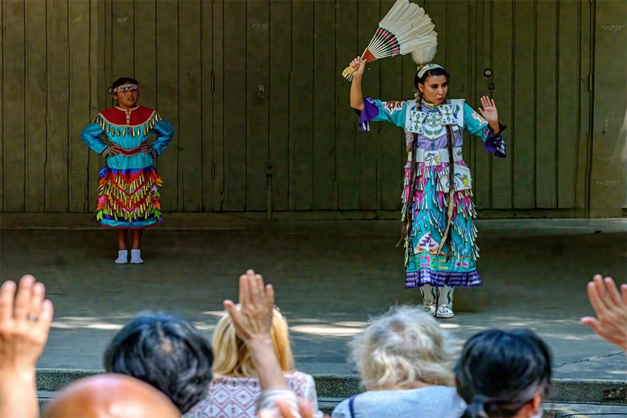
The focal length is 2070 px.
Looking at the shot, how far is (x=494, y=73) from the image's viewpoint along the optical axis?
2325cm

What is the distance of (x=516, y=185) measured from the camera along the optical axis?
929 inches

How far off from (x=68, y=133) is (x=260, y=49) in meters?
2.40

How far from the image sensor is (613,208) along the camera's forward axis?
23.6m

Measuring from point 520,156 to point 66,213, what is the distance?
522 cm

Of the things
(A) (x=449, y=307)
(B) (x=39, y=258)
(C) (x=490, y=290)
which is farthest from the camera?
(B) (x=39, y=258)

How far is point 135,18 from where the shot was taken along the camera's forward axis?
76.9 ft

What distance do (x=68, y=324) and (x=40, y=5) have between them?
474 inches

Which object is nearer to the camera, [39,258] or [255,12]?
[39,258]

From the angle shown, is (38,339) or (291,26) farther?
(291,26)

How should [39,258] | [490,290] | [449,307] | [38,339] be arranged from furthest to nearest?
[39,258]
[490,290]
[449,307]
[38,339]

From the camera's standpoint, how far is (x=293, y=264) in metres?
17.2

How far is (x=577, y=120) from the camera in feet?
77.0

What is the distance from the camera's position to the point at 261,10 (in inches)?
922

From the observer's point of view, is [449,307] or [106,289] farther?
[106,289]

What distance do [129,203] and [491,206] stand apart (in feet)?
23.3

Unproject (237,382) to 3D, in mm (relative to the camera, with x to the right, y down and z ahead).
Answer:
(-206, 469, 5594)

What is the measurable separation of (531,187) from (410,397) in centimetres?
1852

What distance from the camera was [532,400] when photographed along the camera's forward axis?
454 cm

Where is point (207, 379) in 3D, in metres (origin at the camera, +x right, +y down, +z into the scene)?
(-0.24, 0.38, 4.61)

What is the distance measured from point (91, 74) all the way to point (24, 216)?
180 centimetres

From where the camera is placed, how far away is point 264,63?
23484 millimetres

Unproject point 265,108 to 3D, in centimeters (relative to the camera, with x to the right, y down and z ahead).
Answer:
(-55, -115, 2364)
